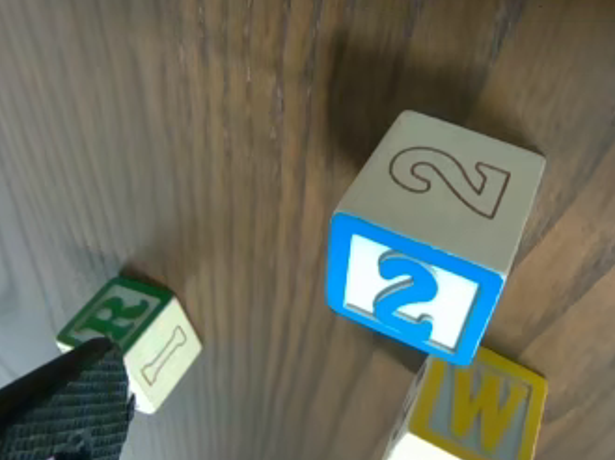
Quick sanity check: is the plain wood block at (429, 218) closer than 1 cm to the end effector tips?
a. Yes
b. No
b
